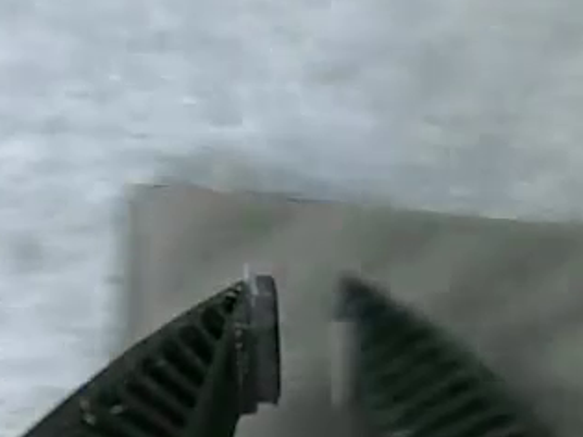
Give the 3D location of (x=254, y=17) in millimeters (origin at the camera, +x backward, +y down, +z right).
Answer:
(-216, -52, -10)

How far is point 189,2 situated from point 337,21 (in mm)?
39

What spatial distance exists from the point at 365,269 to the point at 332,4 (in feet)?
0.232

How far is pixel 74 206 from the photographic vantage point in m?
0.211

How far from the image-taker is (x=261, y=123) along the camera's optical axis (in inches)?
8.60

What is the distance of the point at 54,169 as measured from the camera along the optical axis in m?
0.209

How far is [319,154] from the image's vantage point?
222 millimetres

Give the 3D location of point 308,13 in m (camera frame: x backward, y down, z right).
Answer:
(-0.218, -0.054, 0.004)

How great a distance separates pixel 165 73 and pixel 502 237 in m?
0.102

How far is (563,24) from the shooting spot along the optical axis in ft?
0.762

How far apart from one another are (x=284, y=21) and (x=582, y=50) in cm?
8.6

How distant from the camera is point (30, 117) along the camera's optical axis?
207mm

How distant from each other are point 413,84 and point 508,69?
0.028 m

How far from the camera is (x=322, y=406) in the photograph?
21.9 cm

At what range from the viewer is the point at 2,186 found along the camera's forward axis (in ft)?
0.680

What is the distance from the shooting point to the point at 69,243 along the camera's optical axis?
0.694ft

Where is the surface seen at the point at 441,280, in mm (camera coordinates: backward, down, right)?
(-230, 17, 41)

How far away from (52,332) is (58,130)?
0.050m
